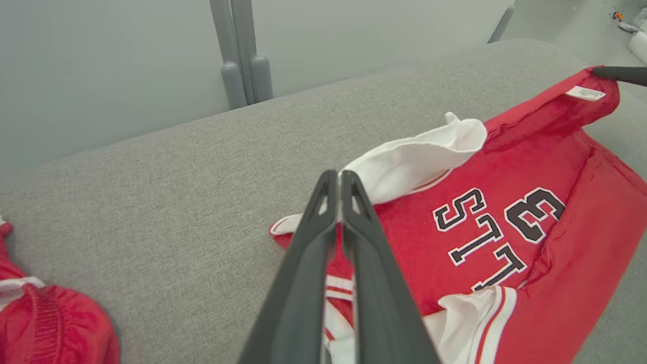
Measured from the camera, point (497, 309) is 210 millimeters away.
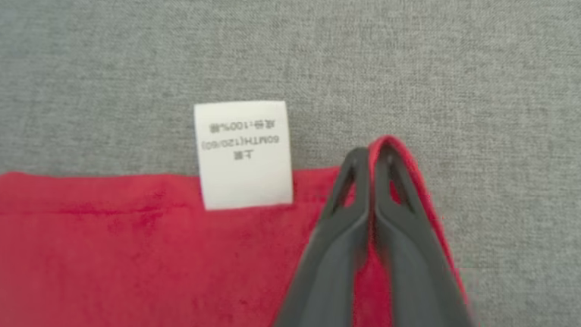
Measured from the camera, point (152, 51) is 145 millimeters away.
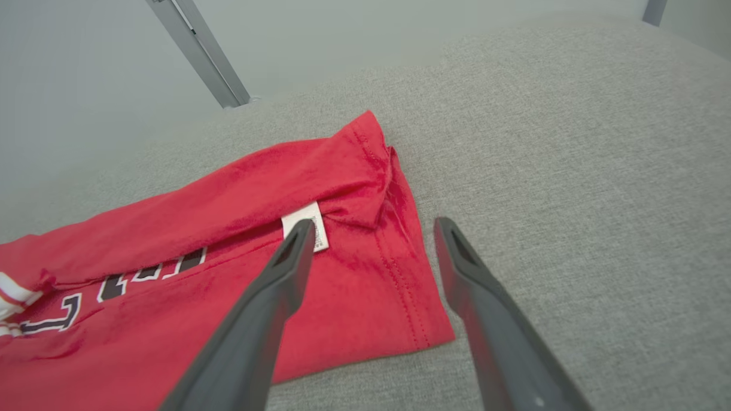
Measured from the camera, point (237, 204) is 200 millimeters away.
